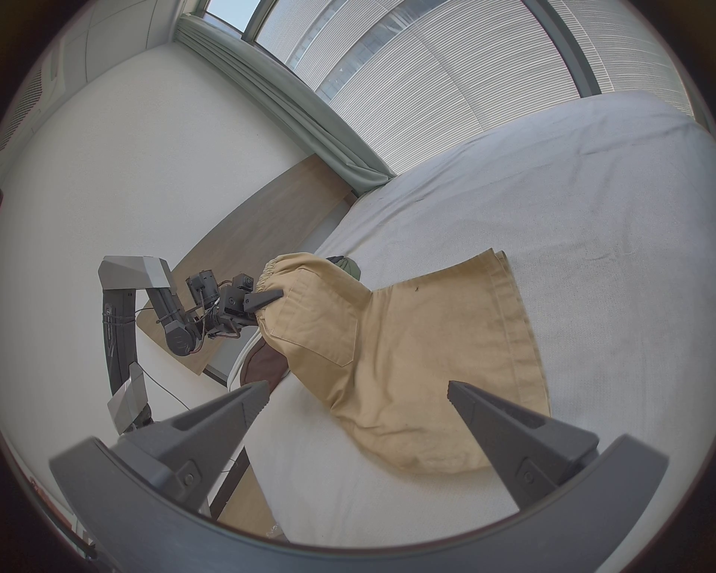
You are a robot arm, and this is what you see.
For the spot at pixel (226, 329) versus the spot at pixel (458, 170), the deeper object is the spot at pixel (458, 170).
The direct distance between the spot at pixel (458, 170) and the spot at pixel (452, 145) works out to 59 cm.
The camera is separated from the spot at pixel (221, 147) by 86 cm.
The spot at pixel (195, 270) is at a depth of 74 cm.
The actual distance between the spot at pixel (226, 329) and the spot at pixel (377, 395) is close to 28 cm.
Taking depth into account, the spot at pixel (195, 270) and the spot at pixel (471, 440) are 108 cm apart.
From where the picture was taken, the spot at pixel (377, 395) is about 24 cm away.
